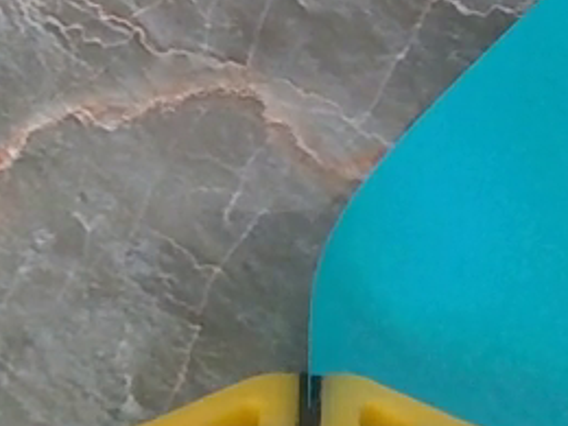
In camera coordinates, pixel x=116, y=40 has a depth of 12.4 cm.
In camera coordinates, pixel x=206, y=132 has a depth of 12.4 cm.
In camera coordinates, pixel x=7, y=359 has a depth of 12.0 cm.
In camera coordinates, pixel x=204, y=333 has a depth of 12.2 cm.
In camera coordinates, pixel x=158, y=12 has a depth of 12.4 cm.
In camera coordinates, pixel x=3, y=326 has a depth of 12.0 cm.
